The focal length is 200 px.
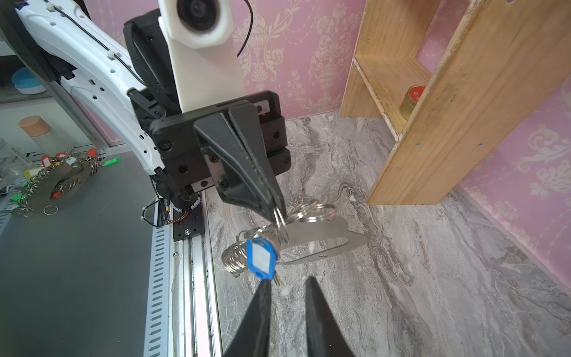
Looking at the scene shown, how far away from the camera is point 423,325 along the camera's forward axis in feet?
1.274

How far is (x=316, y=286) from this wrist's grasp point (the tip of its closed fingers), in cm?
1.8

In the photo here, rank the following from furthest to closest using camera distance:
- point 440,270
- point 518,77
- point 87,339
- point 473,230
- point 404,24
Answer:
point 404,24 → point 473,230 → point 440,270 → point 87,339 → point 518,77

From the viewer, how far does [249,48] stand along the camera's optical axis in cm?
63.1

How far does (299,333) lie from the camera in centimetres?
37.5

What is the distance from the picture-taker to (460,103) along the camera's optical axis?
1.090 ft

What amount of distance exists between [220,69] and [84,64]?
0.262 m

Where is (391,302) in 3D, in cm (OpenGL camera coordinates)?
(21.3, -24.6, -41.1)

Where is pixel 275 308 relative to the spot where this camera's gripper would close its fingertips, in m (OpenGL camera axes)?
(-0.022, -0.200, -0.305)

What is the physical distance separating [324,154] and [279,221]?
23.06 inches

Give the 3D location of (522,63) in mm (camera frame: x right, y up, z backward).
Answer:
(339, 149, -287)

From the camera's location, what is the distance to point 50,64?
0.292 m

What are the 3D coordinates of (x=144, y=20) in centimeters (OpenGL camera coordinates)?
(-11.7, 11.7, -16.4)

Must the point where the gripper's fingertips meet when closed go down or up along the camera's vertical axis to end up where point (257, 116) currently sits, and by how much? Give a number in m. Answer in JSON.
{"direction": "up", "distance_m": 0.088}

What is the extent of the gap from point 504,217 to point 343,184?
42.0 centimetres

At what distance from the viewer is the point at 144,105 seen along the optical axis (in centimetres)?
24.3

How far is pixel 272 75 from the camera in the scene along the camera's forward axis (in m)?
0.711

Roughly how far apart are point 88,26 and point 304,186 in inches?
19.81

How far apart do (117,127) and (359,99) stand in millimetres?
719

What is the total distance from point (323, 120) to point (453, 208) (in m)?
0.485

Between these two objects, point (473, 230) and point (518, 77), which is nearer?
point (518, 77)

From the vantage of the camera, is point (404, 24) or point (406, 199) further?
point (404, 24)

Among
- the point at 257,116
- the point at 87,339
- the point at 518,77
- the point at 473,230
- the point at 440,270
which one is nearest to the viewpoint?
the point at 257,116

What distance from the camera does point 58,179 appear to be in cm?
56.1

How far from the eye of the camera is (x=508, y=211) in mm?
522

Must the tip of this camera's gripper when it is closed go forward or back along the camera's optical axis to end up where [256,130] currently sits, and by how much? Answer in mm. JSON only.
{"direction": "forward", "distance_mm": 38}

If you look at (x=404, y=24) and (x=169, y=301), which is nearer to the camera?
(x=169, y=301)
